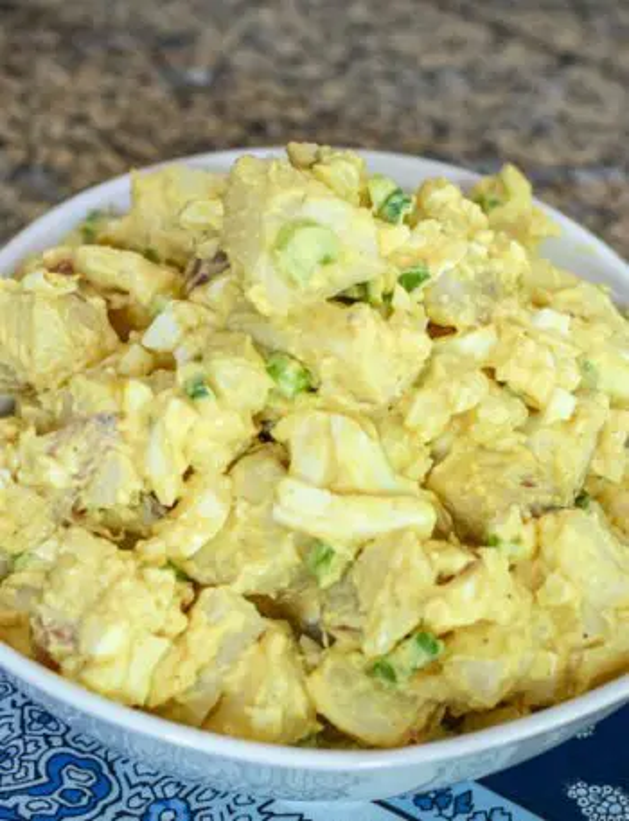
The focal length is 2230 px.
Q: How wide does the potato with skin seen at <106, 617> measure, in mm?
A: About 33 millimeters
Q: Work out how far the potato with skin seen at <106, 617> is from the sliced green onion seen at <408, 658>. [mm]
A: About 67 millimeters
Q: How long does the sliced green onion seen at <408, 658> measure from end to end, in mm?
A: About 16 millimeters
